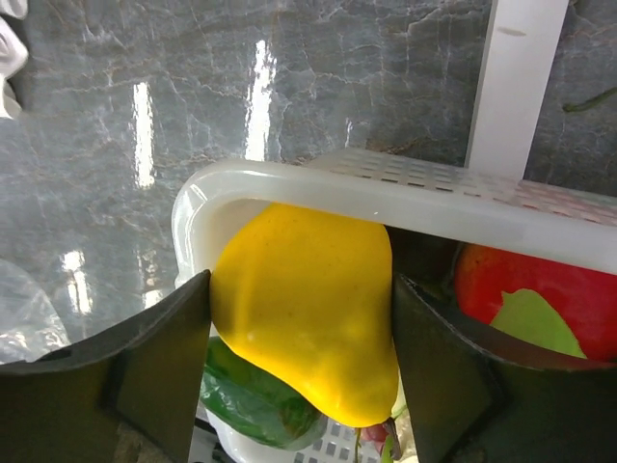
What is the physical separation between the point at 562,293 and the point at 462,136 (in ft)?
0.364

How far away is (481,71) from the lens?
0.195 meters

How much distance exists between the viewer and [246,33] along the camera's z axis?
0.231 metres

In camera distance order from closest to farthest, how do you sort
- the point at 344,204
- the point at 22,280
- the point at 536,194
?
the point at 344,204
the point at 536,194
the point at 22,280

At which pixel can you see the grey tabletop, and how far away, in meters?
(258,87), 0.244 meters

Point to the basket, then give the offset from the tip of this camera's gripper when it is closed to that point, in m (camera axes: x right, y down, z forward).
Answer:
(386,193), offset (0.024, -0.032, -0.043)

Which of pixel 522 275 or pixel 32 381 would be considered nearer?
pixel 32 381

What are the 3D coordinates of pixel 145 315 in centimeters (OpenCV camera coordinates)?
(-4.3, 2.2, 10.0)

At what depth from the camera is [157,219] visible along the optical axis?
323mm

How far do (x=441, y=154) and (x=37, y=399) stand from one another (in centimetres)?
22.6

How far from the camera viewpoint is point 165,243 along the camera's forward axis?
1.096ft

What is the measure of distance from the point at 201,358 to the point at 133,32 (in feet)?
0.760

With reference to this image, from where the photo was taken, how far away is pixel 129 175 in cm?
31.0

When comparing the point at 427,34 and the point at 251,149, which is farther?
the point at 251,149

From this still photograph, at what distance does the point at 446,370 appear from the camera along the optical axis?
88mm

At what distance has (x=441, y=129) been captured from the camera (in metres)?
0.223

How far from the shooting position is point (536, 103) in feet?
0.607

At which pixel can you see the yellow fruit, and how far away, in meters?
[301,338], 0.124 meters

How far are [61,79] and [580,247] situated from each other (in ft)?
1.126

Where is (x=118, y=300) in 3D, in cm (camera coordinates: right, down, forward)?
(-19.8, 7.1, 39.3)
